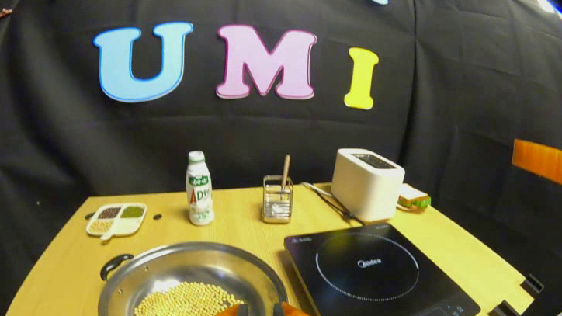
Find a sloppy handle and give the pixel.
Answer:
[113,265]

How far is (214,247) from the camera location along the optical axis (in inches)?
16.02

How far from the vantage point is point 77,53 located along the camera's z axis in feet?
1.832

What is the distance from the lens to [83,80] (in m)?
0.596

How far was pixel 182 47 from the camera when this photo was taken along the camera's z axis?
726 millimetres

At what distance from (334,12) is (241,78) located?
515mm

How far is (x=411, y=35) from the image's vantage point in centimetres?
90.4

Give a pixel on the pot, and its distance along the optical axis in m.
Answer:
(192, 295), 0.339 m

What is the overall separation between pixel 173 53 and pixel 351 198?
2.514ft

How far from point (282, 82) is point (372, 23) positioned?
1.745 ft

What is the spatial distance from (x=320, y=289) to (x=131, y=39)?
3.116 ft

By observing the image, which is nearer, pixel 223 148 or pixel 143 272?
pixel 143 272

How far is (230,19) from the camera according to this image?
29.73 inches

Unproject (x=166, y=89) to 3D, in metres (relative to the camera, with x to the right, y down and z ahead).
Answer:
(-0.370, -0.271, 0.738)

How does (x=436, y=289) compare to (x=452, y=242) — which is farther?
(x=452, y=242)

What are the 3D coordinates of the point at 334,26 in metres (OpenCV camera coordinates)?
(0.225, -0.607, 0.859)

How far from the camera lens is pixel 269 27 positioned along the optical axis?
0.803 meters

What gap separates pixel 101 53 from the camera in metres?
0.604

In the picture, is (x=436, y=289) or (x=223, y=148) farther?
(x=223, y=148)
